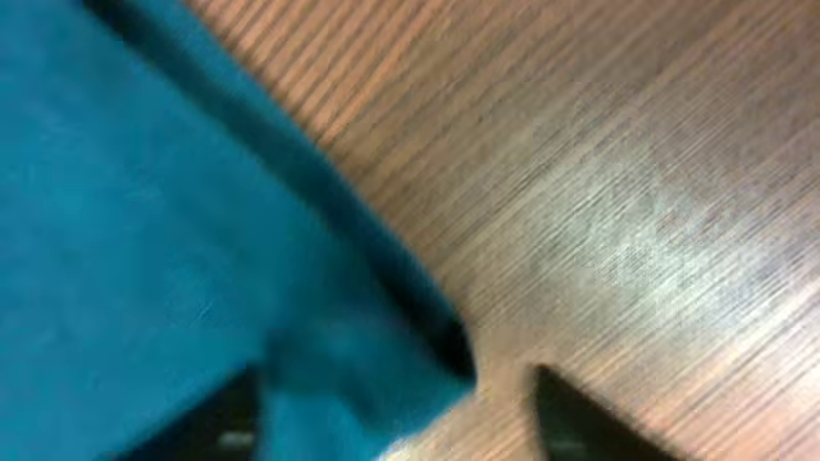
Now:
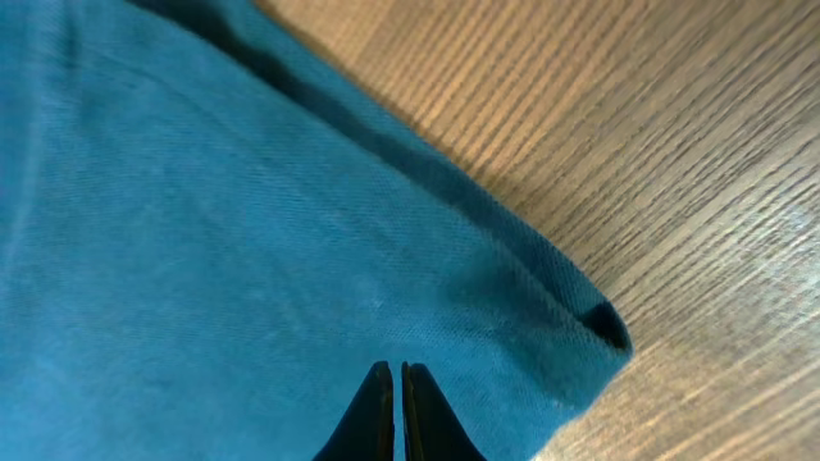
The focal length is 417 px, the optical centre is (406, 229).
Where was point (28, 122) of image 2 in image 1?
out of view
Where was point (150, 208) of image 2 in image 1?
out of view
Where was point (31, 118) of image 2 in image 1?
out of view
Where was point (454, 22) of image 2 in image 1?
out of view
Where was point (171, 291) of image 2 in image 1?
out of view
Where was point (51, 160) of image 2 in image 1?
out of view
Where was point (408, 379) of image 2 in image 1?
on the gripper
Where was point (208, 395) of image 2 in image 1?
out of view
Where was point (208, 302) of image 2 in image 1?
out of view
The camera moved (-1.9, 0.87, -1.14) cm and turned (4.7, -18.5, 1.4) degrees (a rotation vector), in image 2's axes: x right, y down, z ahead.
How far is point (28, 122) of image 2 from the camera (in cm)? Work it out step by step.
Match in image 1: out of view, so can't triangulate
Depth by eye ≈ 13.7 cm
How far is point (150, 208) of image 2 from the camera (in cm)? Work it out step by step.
Match in image 1: out of view, so can't triangulate
Depth by eye ≈ 13.3 cm
